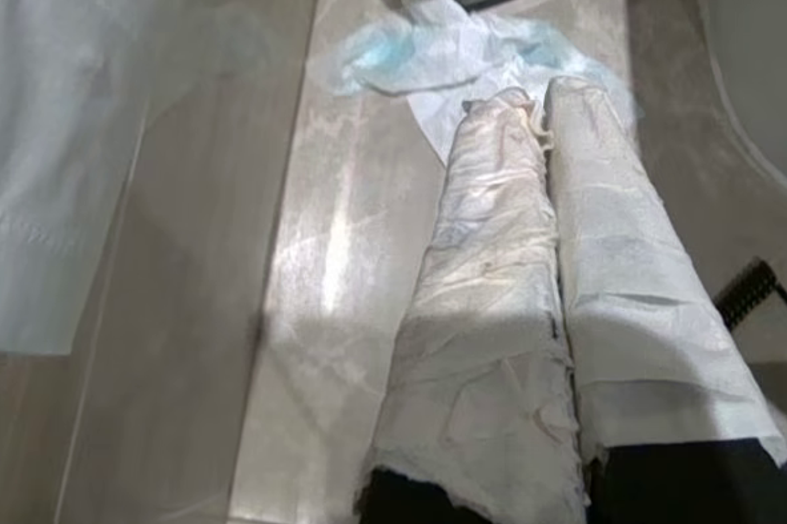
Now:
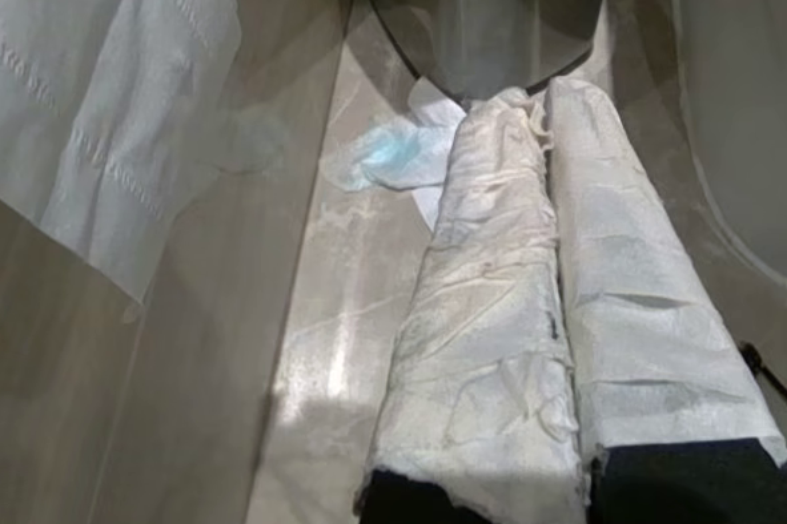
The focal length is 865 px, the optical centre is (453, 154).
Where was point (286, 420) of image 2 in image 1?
[279, 340]
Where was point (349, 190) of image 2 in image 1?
[339, 95]
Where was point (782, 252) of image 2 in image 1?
out of view
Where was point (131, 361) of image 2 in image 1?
[96, 320]
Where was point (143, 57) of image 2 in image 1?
[26, 71]
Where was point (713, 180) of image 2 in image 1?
[732, 82]
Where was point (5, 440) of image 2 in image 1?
out of view
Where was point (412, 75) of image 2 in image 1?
out of view
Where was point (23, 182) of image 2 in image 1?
out of view
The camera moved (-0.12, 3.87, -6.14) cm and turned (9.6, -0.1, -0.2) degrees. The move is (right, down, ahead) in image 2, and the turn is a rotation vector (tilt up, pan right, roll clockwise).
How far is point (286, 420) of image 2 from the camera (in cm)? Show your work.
Same point in image 1: (279, 340)
Lens distortion: small
Corrected for the turn = (279, 340) rotated by (-9.6, 0.1, 0.2) degrees = (271, 498)
Disparity in y = 498 − 420 = 78 px
Pixels from centre = 498 − 154 = 344 px
Depth = (focal length × move down − pixels from centre × move ahead) ÷ disparity = (865 × 3.87 − 344 × (-6.14)) ÷ 78 = (3347.55 − (-2112.16)) ÷ 78 = 5459.71 ÷ 78 = 70.0 cm
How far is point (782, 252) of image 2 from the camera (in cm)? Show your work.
Same point in image 1: out of view, so can't triangulate
Depth by eye ≈ 73.7 cm
